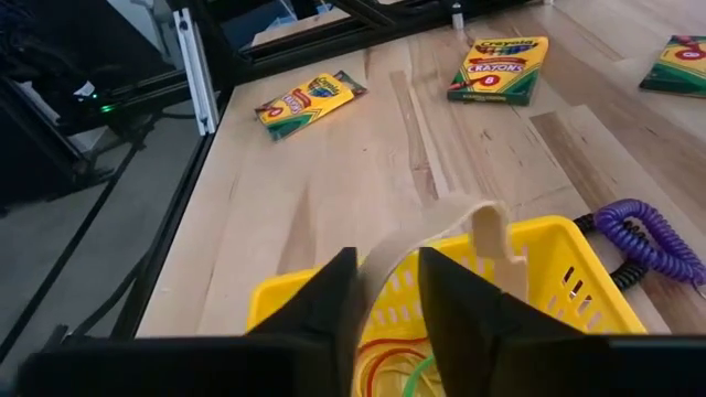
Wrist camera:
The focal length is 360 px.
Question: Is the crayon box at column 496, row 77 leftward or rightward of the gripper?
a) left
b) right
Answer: b)

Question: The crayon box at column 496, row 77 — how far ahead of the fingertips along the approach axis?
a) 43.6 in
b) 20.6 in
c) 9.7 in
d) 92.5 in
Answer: c)

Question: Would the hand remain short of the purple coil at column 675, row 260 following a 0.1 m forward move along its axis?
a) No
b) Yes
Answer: a)

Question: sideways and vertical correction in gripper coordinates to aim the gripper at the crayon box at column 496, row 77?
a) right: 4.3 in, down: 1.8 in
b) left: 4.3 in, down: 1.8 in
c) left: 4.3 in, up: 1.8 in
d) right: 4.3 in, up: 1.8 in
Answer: d)

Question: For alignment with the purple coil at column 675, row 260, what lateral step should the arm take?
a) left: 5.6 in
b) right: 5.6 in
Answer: b)

